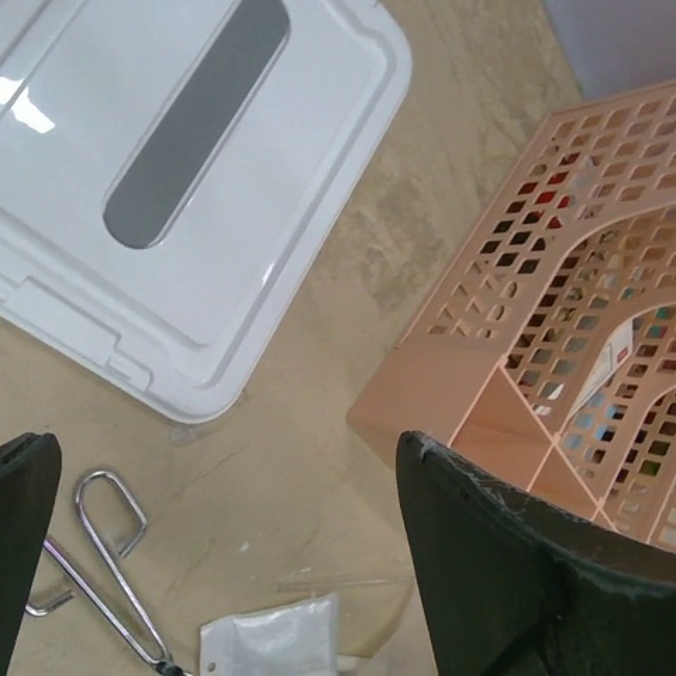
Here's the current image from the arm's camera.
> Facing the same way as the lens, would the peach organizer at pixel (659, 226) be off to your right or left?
Right
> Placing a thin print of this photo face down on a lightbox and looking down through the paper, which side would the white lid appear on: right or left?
Right
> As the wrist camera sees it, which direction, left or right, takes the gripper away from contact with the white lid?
Right
